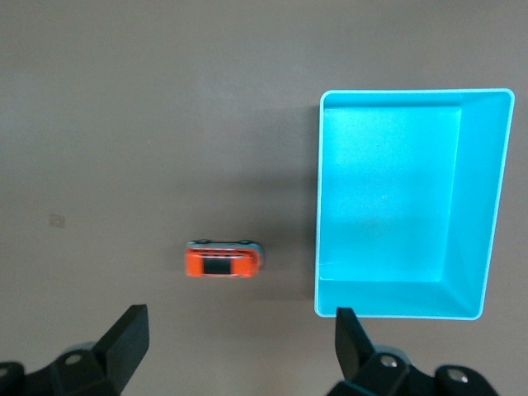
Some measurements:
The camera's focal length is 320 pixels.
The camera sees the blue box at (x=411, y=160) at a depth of 0.51 m.
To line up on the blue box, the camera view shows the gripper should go up.
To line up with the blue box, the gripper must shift right.
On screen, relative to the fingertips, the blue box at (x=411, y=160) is higher.
